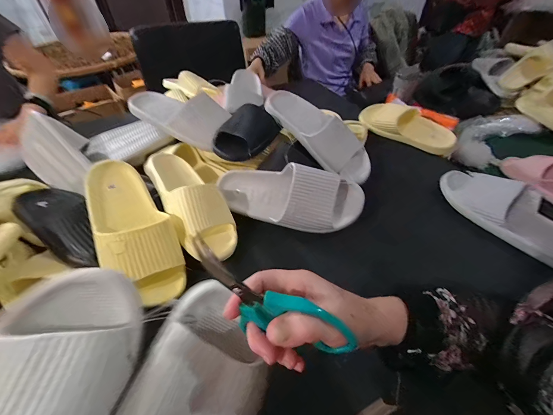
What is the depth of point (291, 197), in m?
0.421
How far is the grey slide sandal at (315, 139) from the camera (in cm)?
53.2
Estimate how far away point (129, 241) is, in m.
0.345
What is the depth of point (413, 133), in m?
0.658
